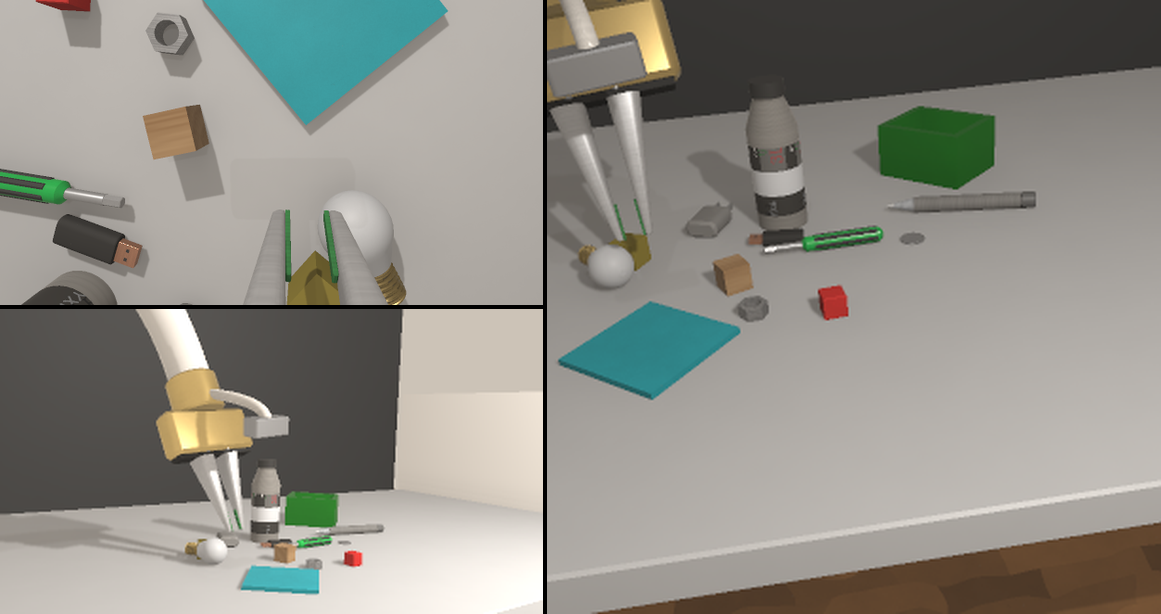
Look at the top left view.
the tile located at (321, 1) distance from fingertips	10.1 cm
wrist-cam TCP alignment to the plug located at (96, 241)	left by 11.1 cm, down by 4.9 cm
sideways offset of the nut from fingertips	left by 7.4 cm
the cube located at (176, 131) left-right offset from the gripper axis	left by 6.0 cm
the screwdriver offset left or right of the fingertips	left by 14.9 cm
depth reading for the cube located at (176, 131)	15.4 cm
